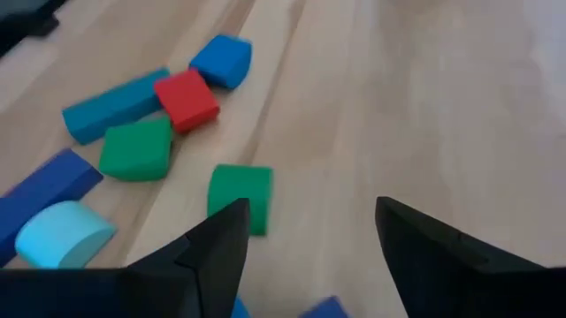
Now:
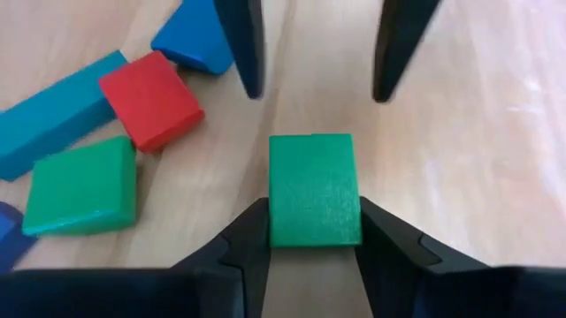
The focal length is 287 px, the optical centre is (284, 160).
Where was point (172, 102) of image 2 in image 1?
[200, 100]
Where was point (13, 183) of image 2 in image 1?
[85, 146]
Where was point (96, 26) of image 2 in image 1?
[149, 52]
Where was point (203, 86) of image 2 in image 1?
[220, 95]
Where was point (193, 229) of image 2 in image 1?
[204, 182]
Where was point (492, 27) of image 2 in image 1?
[422, 72]
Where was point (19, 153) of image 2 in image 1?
[94, 126]
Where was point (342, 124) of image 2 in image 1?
[312, 126]
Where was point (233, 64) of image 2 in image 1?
[241, 82]
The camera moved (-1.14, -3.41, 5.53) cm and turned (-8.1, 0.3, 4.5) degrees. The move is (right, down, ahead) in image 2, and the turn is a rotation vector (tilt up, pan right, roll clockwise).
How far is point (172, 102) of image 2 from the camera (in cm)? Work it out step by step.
In image 1: (200, 100)
Lens distortion: small
Corrected for the turn = (200, 100) rotated by (8.1, -0.3, -4.5) degrees = (189, 63)
Disparity in y = 63 - 102 = -39 px
Pixels from centre = 63 - 160 = -97 px
Depth = (focal length * move down - pixels from centre * move ahead) / disparity = (287 * (-3.41) - (-97) * 5.53) / (-39) = (-978.67 - (-536.41)) / (-39) = -442.26 / (-39) = 11.3 cm
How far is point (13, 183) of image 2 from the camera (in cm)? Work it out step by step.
In image 1: (85, 146)
Lens distortion: small
Corrected for the turn = (85, 146) rotated by (8.1, -0.3, -4.5) degrees = (78, 121)
Disparity in x = 78 - 13 = 65 px
Pixels from centre = 78 - 284 = -206 px
Depth = (focal length * move right - pixels from centre * move ahead) / disparity = (287 * (-1.14) - (-206) * 5.53) / 65 = (-327.18 - (-1139.18)) / 65 = 812 / 65 = 12.5 cm
